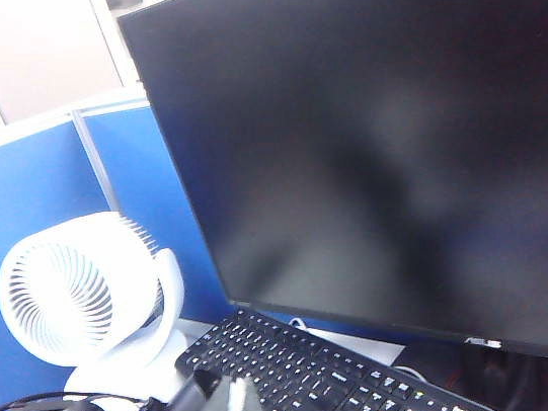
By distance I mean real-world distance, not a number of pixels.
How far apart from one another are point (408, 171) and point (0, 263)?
620mm

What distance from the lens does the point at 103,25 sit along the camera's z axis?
1728mm

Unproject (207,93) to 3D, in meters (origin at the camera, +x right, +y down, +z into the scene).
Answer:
(-0.063, -0.106, 0.439)

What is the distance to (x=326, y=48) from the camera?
0.356m

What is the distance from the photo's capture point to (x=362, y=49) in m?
0.342

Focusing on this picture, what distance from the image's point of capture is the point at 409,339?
63.0cm

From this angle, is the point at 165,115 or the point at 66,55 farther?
the point at 66,55

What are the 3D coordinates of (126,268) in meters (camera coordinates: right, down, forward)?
(-0.202, 0.087, 0.633)

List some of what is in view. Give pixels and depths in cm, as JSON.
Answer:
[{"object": "white fan", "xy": [81, 303], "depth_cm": 63.7}, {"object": "big dark monitor", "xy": [385, 147], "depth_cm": 37.1}]

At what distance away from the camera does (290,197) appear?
449 millimetres

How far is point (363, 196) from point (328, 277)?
112mm

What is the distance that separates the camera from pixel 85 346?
634mm

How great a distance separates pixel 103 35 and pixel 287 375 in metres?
1.567

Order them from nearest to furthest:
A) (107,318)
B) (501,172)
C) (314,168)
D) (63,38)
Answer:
(501,172) → (314,168) → (107,318) → (63,38)

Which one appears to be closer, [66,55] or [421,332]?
[421,332]

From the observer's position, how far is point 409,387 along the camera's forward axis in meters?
0.518

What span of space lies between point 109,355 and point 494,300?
0.563 metres

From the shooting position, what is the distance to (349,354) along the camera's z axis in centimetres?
59.3
